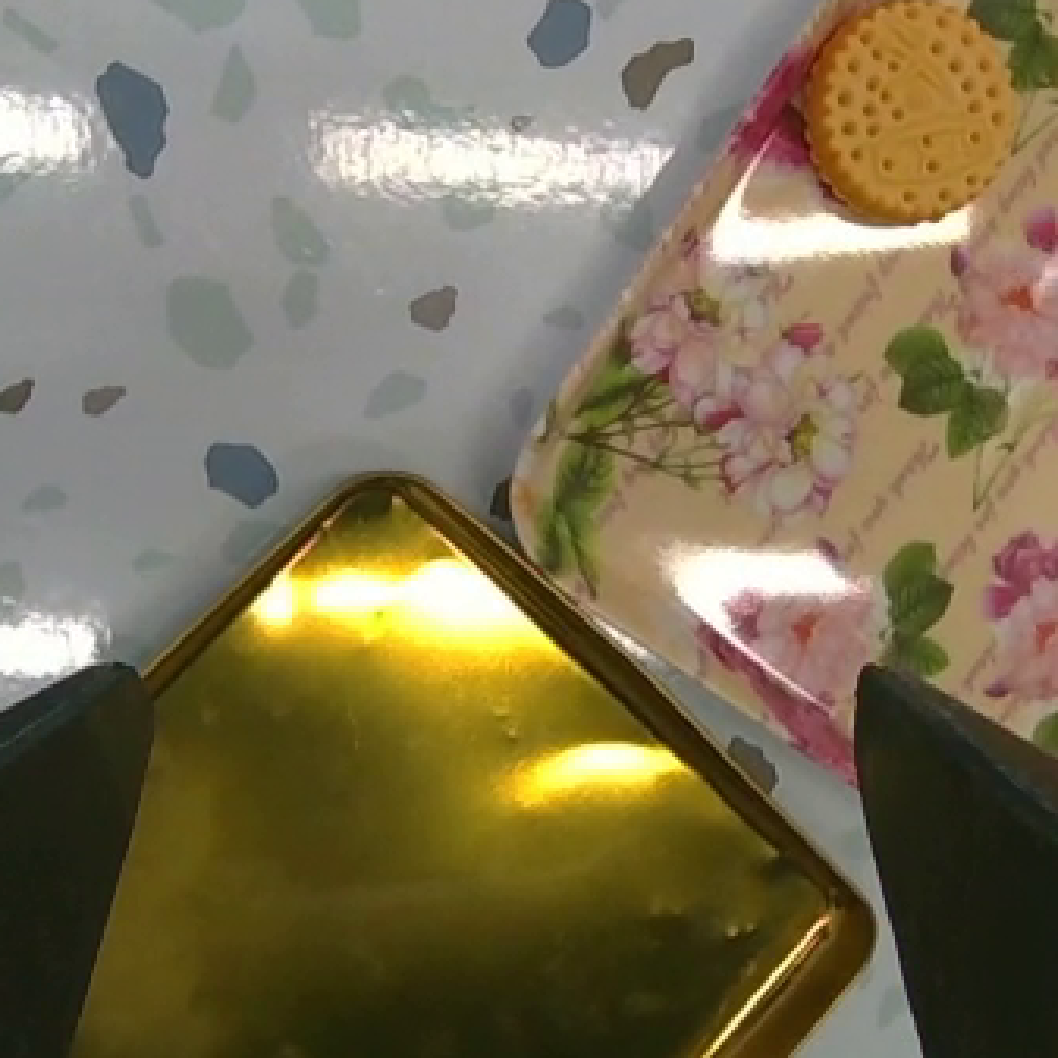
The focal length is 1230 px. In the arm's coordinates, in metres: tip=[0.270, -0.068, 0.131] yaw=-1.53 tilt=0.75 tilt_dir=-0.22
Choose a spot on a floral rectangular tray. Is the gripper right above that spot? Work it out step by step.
Floral rectangular tray: at (1006, 450)
Spot straight below the gripper: (389, 535)
Gap right in the image: about 0.147 m
Gap up in the image: about 0.015 m
Image right, in the arm's axes = (cos(yaw), sin(yaw)) = (cos(-1.53), sin(-1.53)) = (0.041, -0.999)
Image up, in the arm's axes = (-sin(yaw), cos(yaw)) = (0.999, 0.041)
Move = gap right * image right + gap up * image up = 0.147 * (0.041, -0.999) + 0.015 * (0.999, 0.041) = (0.021, -0.146) m
Target = tip + move = (0.270, -0.068) + (0.021, -0.146) = (0.291, -0.214) m
Length of the move = sqrt(0.021^2 + (-0.146)^2) = 0.148 m
Lined up (within 0.02 m)? 0.148 >= 0.02, so no
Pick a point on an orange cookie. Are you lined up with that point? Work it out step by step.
Orange cookie: at (908, 98)
Spot straight below the gripper: (389, 535)
Gap right in the image: about 0.111 m
Gap up in the image: about 0.094 m
Image right, in the arm's axes = (cos(yaw), sin(yaw)) = (cos(-1.53), sin(-1.53)) = (0.041, -0.999)
Image up, in the arm's axes = (-sin(yaw), cos(yaw)) = (0.999, 0.041)
Move = gap right * image right + gap up * image up = 0.111 * (0.041, -0.999) + 0.094 * (0.999, 0.041) = (0.098, -0.107) m
Target = tip + move = (0.270, -0.068) + (0.098, -0.107) = (0.368, -0.175) m
Length of the move = sqrt(0.098^2 + (-0.107)^2) = 0.145 m
Lined up (within 0.02 m)? 0.145 >= 0.02, so no
